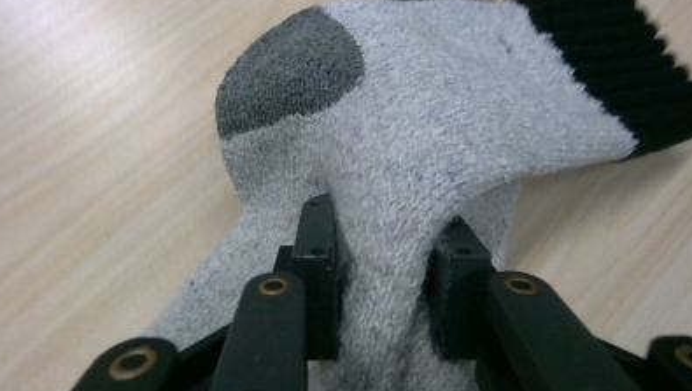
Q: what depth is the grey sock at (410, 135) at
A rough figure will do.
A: 4 in
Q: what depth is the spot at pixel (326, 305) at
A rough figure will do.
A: 3 in
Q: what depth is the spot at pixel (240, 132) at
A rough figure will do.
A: 5 in
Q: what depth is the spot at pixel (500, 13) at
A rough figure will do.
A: 6 in
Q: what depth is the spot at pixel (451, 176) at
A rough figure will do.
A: 3 in
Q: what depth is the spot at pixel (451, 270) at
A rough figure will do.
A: 3 in
